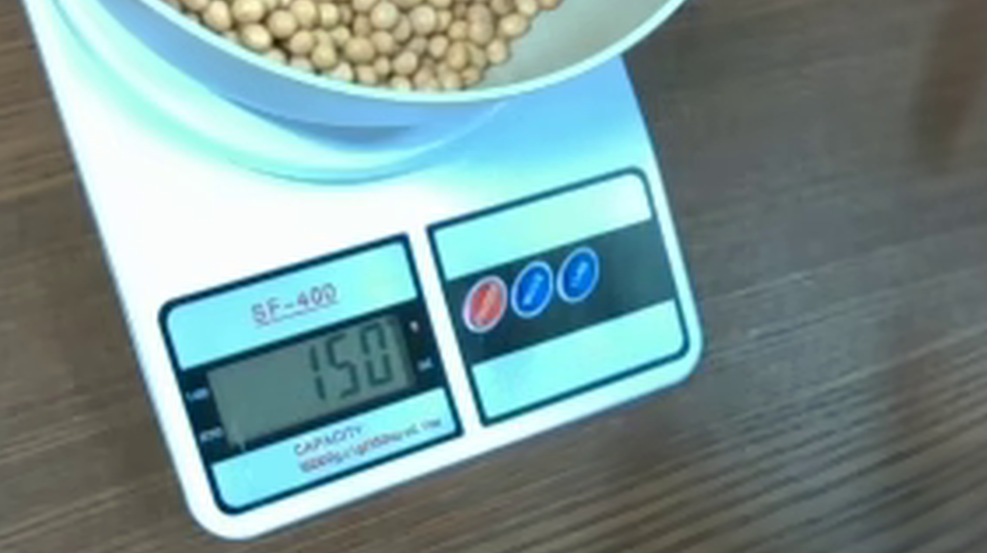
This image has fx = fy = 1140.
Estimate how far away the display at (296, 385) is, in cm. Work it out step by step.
True span ≈ 5.1 cm
Edge pixels: (218, 411), (404, 350)
Span in pixels = √((404 − 218)² + (411 − 350)²) = 196 px
Depth = focal length × true span ÷ span in pixels = 1140 × 5.1 ÷ 196 = 29.7 cm
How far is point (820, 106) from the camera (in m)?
0.364
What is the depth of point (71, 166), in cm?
29.6
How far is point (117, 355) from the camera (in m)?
0.294
